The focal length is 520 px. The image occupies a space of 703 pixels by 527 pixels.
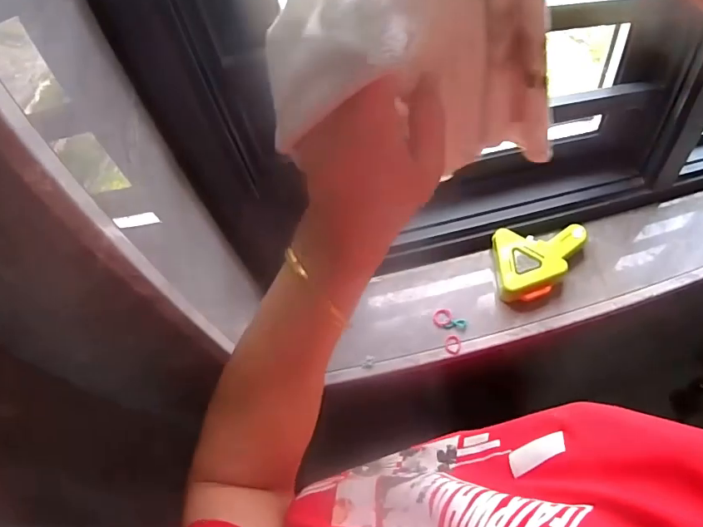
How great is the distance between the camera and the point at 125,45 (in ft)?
0.969

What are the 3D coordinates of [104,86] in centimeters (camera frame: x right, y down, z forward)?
(-15.7, -10.6, 28.3)

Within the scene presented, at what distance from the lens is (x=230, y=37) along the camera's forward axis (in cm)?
37.7

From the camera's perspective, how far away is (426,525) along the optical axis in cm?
25.0

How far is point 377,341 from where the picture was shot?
58.5 cm

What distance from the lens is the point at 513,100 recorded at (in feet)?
1.178

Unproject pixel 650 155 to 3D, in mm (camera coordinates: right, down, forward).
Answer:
(377, -130, 561)

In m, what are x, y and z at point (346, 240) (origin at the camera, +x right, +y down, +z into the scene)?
(-0.003, -0.015, 0.322)

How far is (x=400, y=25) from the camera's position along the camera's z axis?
232 mm

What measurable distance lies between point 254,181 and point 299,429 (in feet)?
0.798

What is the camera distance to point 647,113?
51.2cm

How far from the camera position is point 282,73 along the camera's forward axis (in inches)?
10.85

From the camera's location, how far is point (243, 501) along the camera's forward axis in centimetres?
31.6
